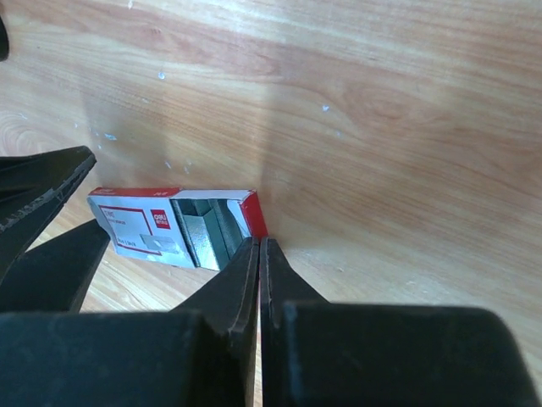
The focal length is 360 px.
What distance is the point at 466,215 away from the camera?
4.24 inches

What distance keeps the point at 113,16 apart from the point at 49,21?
4.4 centimetres

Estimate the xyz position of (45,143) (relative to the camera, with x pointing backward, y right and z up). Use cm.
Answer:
(-21.3, -13.6, 3.6)

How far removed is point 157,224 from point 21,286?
0.248 feet

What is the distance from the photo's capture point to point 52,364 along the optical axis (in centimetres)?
3.0

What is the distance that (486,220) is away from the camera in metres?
0.10

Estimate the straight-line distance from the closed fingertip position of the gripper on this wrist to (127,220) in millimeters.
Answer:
70

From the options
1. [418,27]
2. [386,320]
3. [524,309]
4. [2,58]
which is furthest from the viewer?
[2,58]

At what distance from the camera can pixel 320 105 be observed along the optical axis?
0.373 feet

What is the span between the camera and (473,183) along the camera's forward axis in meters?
0.10

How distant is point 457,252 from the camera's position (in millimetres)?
114

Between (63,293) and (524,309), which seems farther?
(63,293)

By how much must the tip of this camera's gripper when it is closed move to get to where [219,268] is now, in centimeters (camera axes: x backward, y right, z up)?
(-1.4, -1.2, -1.2)

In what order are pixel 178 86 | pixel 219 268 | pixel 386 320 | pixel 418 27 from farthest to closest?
pixel 219 268
pixel 178 86
pixel 418 27
pixel 386 320

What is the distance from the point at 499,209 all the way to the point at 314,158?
5.6 centimetres

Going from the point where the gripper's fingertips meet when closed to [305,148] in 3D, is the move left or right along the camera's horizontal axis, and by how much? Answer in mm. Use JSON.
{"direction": "right", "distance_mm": 23}

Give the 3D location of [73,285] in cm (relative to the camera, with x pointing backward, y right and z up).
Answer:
(-17.7, -9.9, -4.1)

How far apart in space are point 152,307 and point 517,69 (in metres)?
0.23

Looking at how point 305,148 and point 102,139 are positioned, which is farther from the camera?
point 102,139

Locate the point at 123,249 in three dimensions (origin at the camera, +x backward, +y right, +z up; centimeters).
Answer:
(-20.0, -8.3, -2.6)

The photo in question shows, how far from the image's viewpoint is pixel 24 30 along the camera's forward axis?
17.1 centimetres

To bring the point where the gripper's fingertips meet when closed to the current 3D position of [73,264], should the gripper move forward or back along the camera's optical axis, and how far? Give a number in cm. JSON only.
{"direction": "forward", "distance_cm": 3.7}

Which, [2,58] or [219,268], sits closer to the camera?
[219,268]

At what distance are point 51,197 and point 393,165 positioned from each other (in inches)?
5.32

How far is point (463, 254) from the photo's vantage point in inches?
4.48

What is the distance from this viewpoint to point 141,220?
0.17 metres

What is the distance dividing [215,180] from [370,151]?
0.224 feet
